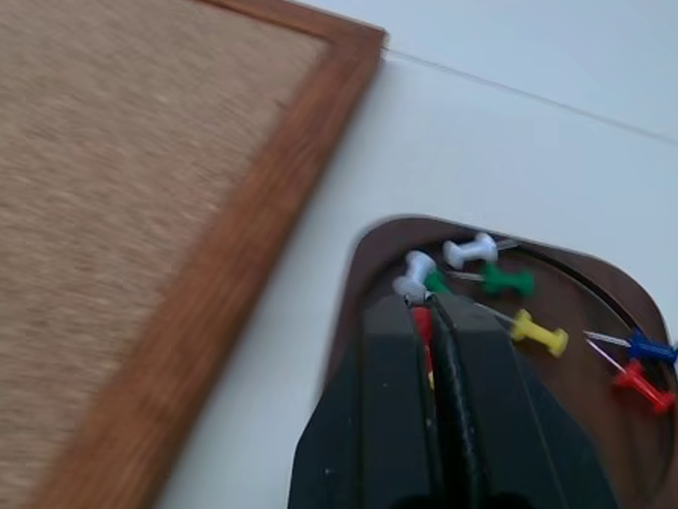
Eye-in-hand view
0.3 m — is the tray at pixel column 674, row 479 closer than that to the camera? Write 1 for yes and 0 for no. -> 1
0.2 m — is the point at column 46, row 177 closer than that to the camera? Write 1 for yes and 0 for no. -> 1
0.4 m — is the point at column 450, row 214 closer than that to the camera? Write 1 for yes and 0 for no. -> 1
